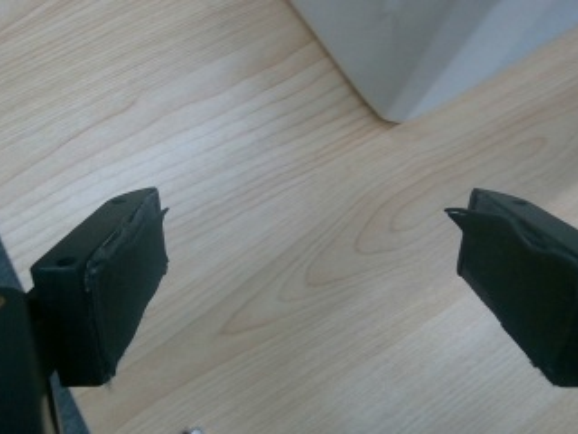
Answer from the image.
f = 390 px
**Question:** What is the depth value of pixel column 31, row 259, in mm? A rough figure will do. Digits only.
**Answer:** 185

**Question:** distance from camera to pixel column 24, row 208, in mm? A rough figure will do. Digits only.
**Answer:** 191

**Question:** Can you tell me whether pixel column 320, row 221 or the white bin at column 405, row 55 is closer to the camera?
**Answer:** white bin at column 405, row 55

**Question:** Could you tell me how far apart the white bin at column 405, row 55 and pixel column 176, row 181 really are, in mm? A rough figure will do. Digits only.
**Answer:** 123

